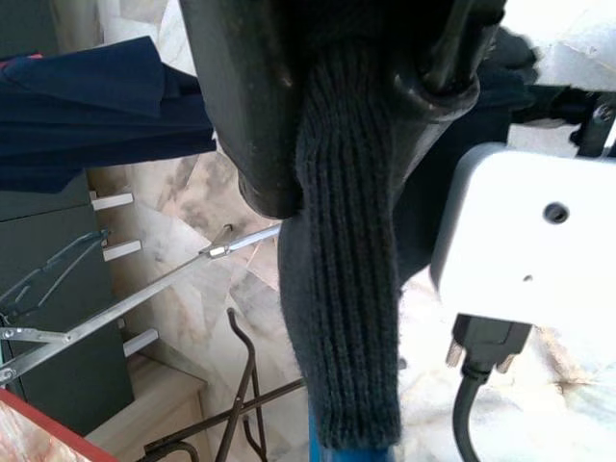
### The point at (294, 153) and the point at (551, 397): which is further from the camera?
the point at (551, 397)

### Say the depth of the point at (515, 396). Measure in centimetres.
roughly 93 cm

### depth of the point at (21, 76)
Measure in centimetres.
roughly 47 cm

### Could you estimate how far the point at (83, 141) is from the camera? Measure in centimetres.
roughly 61 cm

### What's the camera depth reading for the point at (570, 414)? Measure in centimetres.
roughly 88 cm

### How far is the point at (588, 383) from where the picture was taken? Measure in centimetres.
roughly 84 cm

